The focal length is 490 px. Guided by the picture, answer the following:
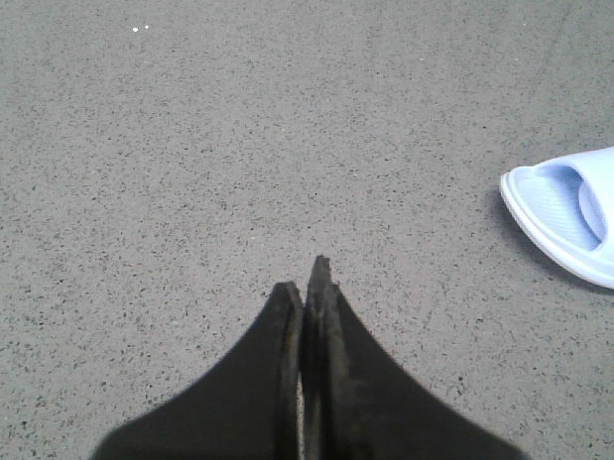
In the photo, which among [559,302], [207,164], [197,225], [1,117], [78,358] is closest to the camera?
[78,358]

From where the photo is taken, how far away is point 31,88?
1.455ft

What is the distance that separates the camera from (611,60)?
47.3cm

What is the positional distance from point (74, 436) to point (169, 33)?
1.292 feet

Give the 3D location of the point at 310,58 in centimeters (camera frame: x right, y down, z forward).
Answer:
(0.4, -17.0, 47.6)

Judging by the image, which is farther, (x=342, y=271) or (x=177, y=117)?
(x=177, y=117)

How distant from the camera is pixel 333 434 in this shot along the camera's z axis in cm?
6.8

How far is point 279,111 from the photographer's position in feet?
1.398

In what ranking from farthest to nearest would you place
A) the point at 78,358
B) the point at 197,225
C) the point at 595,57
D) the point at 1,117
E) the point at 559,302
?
the point at 595,57, the point at 1,117, the point at 197,225, the point at 559,302, the point at 78,358

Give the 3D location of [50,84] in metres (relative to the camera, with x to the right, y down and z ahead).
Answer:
(-0.236, -0.134, 0.447)

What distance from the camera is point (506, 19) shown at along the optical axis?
1.712 feet

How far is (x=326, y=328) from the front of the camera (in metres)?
0.097

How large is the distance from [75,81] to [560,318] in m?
0.443

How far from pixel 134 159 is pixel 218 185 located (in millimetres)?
76

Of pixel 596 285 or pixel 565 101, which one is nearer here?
pixel 596 285

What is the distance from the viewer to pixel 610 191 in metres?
0.306

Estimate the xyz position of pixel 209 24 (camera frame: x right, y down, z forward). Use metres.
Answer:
(-0.104, -0.220, 0.513)

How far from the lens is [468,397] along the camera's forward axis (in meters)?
0.277

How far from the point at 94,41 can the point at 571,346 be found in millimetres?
497

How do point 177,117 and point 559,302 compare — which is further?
point 177,117

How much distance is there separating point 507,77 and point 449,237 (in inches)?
8.19

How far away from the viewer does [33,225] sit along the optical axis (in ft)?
1.142

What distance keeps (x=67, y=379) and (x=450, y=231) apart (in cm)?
25.9
